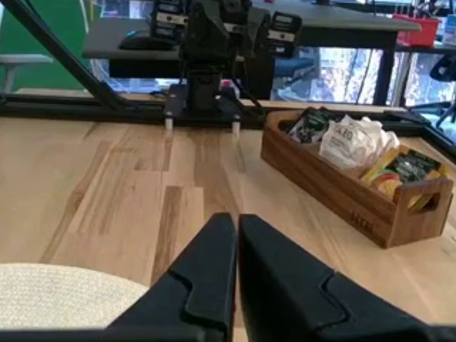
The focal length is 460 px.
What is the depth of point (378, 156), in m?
0.503
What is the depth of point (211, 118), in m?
0.733
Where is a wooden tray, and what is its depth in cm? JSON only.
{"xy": [396, 224], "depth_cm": 43.3}
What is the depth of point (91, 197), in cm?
50.9
